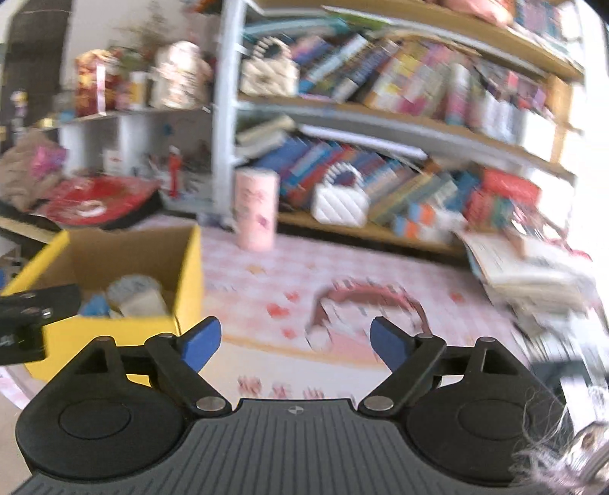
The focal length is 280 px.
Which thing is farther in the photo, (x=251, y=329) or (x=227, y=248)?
(x=227, y=248)

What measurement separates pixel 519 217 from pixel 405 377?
29.70 inches

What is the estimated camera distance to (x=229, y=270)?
0.518 meters

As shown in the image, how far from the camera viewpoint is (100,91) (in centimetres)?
65.2

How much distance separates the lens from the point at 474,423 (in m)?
0.044

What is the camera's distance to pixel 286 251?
615 mm

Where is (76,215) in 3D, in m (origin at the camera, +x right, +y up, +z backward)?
(-0.565, 0.084, -0.538)

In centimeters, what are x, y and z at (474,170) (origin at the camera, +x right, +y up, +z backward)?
(49.4, 22.4, -70.4)

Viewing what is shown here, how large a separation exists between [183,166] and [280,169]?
1.273 ft

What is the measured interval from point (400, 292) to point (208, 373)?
36.8 cm

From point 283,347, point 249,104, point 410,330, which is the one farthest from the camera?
point 249,104

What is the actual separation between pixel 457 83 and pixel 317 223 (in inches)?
19.39

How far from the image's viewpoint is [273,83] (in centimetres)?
55.9

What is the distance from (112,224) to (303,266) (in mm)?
462

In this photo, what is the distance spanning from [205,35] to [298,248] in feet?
2.484

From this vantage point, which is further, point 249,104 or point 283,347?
point 249,104

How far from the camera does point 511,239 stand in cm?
53.9

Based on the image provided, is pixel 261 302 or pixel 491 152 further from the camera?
pixel 491 152

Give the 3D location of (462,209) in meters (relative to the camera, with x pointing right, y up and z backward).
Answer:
(0.417, 0.100, -0.666)

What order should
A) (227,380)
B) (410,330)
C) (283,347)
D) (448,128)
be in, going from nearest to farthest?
(227,380) < (283,347) < (410,330) < (448,128)

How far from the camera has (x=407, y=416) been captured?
0.051m

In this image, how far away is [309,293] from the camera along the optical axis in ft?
1.592

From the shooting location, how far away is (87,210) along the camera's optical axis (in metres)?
0.565
